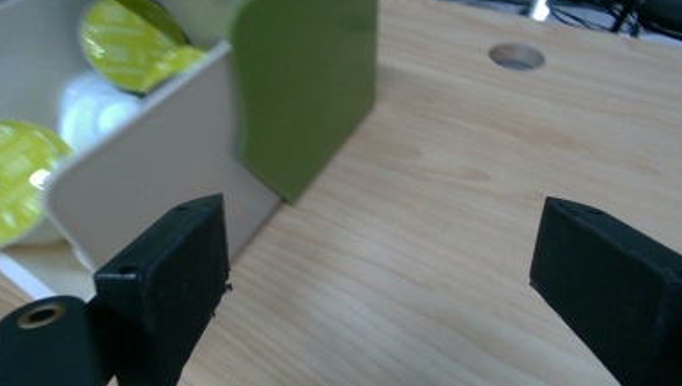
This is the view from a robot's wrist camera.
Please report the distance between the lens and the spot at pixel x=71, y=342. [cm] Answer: Around 5 centimeters.
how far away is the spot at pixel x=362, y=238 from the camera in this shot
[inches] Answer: Around 9 inches.
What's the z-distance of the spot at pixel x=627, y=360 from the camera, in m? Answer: Around 0.07 meters.
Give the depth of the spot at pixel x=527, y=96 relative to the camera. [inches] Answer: Around 12 inches.
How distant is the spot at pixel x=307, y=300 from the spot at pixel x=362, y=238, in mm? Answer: Around 50 millimeters.
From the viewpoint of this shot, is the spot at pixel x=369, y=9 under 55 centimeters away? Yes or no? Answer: Yes.
